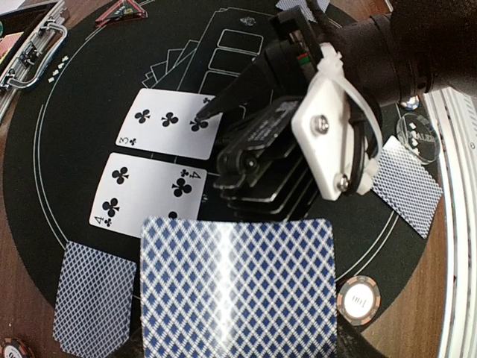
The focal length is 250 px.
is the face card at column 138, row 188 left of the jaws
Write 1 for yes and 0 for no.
1

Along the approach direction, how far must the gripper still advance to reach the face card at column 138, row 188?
Estimated 10.2 cm.

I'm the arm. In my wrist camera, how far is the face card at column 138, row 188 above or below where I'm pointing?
I'd say 1.0 cm up.

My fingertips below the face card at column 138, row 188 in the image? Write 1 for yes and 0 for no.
1.

